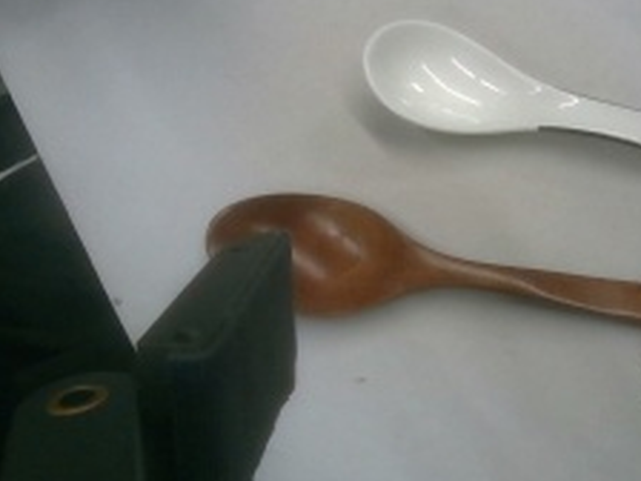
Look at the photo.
Query: Depth estimate for the white ceramic spoon at (499, 101), please. Tell me briefly.
Result: The camera is 8.4 in from the white ceramic spoon at (499, 101).
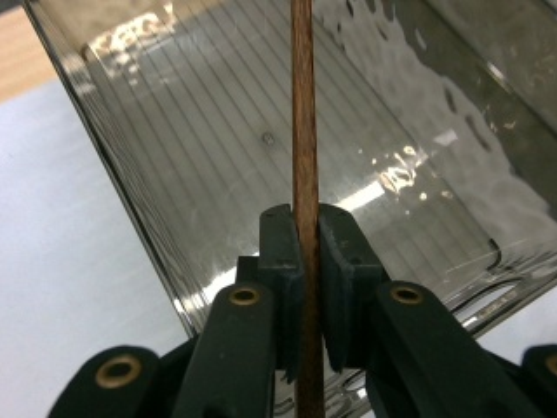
Query: Depth estimate for the surface at (181, 49), please. Tell me briefly.
Result: The camera is 9.7 in from the surface at (181, 49).
